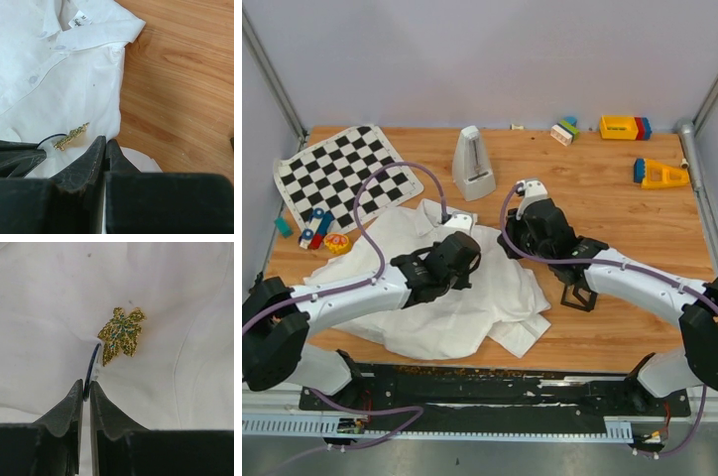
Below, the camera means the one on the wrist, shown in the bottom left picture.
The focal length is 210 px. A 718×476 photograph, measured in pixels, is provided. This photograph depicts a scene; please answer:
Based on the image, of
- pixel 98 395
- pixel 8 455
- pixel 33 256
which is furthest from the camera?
pixel 33 256

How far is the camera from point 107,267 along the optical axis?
6.79 inches

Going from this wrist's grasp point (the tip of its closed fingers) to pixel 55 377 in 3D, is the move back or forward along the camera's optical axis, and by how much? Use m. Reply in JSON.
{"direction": "forward", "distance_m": 0.024}

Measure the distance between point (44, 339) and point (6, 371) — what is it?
0.135ft

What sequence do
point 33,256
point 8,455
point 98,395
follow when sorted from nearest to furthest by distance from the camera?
point 8,455 → point 98,395 → point 33,256

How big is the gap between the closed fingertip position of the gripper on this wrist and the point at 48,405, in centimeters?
4.8

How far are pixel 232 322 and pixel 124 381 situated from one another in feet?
0.317

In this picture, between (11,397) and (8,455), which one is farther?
(11,397)

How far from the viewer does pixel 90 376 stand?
16.7cm

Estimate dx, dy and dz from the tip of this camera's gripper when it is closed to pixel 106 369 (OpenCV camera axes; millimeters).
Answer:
(12, -10, 29)

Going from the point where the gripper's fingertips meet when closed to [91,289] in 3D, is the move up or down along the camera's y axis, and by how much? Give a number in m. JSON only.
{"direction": "up", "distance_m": 0.077}

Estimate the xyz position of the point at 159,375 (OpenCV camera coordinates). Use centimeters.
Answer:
(3.4, 1.4, 18.3)

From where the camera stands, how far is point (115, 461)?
42mm

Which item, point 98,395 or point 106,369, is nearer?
point 98,395

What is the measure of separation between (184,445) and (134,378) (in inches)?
5.77

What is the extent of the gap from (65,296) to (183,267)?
9.9 centimetres

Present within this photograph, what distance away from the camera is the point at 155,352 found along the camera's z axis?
182mm

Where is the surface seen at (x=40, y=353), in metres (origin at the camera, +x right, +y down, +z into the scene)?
(-0.064, -0.004, 0.169)

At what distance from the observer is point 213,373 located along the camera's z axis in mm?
185

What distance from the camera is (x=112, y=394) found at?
0.585ft

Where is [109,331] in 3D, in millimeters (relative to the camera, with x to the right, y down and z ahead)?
(-7, -23, 174)

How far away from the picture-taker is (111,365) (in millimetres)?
177

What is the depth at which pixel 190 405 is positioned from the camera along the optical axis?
18.4 cm

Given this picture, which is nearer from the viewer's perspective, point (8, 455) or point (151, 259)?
point (8, 455)

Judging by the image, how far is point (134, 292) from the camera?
17.9 centimetres

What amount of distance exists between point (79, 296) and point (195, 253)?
9.8 centimetres

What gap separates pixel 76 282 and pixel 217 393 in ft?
0.484
